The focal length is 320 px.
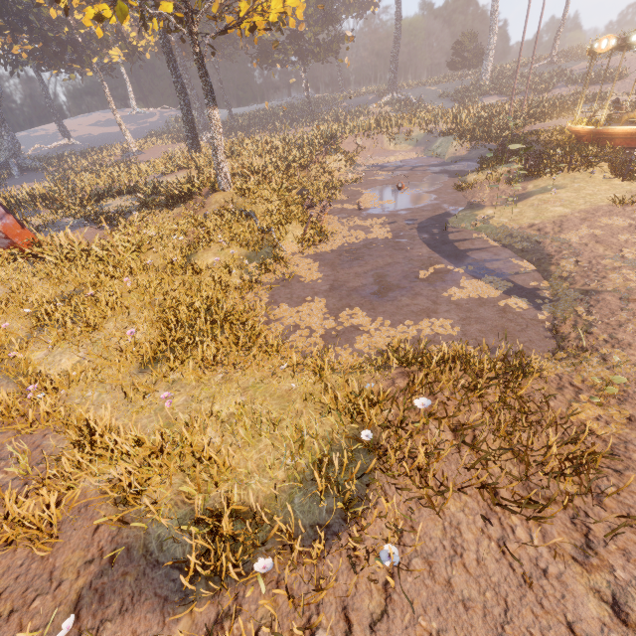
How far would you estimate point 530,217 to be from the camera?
36.9 ft

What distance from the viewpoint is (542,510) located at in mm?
3564

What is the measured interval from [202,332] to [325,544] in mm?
5706

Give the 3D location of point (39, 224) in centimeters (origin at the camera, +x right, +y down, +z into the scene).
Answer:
(-1542, -520, 1759)

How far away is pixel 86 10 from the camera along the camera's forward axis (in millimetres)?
13742

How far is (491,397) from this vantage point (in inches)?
204

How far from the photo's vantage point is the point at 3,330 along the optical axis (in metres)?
8.23

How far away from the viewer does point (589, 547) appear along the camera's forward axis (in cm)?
330

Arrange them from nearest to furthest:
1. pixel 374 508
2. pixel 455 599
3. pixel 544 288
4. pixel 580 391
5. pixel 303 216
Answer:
pixel 455 599 → pixel 374 508 → pixel 580 391 → pixel 544 288 → pixel 303 216

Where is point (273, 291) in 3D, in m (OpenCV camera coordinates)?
(-1.34, -0.80, 9.62)

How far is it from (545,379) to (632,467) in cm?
180

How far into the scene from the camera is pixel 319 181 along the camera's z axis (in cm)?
2028

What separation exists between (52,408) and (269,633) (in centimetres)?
571

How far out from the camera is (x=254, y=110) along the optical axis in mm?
59156

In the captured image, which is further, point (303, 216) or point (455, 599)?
point (303, 216)

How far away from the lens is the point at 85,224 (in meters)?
16.9

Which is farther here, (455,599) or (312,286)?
(312,286)

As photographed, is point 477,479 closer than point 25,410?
Yes

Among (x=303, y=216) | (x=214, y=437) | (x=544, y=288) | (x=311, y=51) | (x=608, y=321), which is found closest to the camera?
(x=214, y=437)

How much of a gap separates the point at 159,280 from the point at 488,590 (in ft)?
34.0

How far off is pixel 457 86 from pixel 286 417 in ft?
203

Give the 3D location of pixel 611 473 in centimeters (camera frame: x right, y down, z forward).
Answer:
(368, 195, 399)

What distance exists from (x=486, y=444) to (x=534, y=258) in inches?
285
